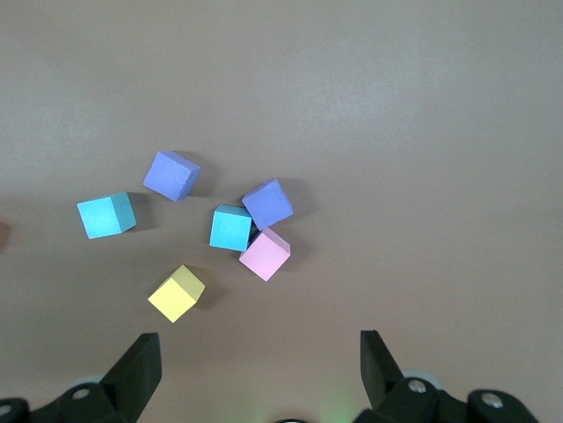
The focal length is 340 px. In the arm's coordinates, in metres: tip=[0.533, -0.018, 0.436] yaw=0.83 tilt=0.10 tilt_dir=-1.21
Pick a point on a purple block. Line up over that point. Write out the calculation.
Purple block: pixel (266, 203)
Spot straight below the gripper: (285, 201)
Gap right in the image ≈ -0.029 m
Gap up in the image ≈ -0.002 m
Image right, in the arm's axes = (cos(yaw), sin(yaw)) = (cos(0.83), sin(0.83)) = (0.675, 0.738)
Image up, in the arm's axes = (-sin(yaw), cos(yaw)) = (-0.738, 0.675)
Move = gap right × image right + gap up × image up = -0.029 × (0.675, 0.738) + (-0.002) × (-0.738, 0.675) = (-0.018, -0.023) m
New position = tip + move = (0.533, -0.018) + (-0.018, -0.023) = (0.515, -0.041) m
Distance to move = √((-0.018)² + (-0.023)²) = 0.029 m
Already lined up (within 0.02 m)? 0.029 ≥ 0.02, so no
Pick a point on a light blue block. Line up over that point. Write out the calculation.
Light blue block: pixel (231, 225)
Spot straight below the gripper: (285, 201)
Gap right in the image ≈ -0.086 m
Gap up in the image ≈ -0.038 m
Image right, in the arm's axes = (cos(yaw), sin(yaw)) = (cos(0.83), sin(0.83)) = (0.675, 0.738)
Image up, in the arm's axes = (-sin(yaw), cos(yaw)) = (-0.738, 0.675)
Move = gap right × image right + gap up × image up = -0.086 × (0.675, 0.738) + (-0.038) × (-0.738, 0.675) = (-0.030, -0.089) m
New position = tip + move = (0.533, -0.018) + (-0.030, -0.089) = (0.503, -0.107) m
Distance to move = √((-0.030)² + (-0.089)²) = 0.094 m
Already lined up (within 0.02 m)? 0.094 ≥ 0.02, so no
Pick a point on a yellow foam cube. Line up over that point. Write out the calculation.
Yellow foam cube: pixel (177, 295)
Spot straight below the gripper: (285, 201)
Gap right in the image ≈ -0.183 m
Gap up in the image ≈ -0.156 m
Image right, in the arm's axes = (cos(yaw), sin(yaw)) = (cos(0.83), sin(0.83)) = (0.675, 0.738)
Image up, in the arm's axes = (-sin(yaw), cos(yaw)) = (-0.738, 0.675)
Move = gap right × image right + gap up × image up = -0.183 × (0.675, 0.738) + (-0.156) × (-0.738, 0.675) = (-0.008, -0.240) m
New position = tip + move = (0.533, -0.018) + (-0.008, -0.240) = (0.525, -0.258) m
Distance to move = √((-0.008)² + (-0.240)²) = 0.240 m
Already lined up (within 0.02 m)? 0.240 ≥ 0.02, so no
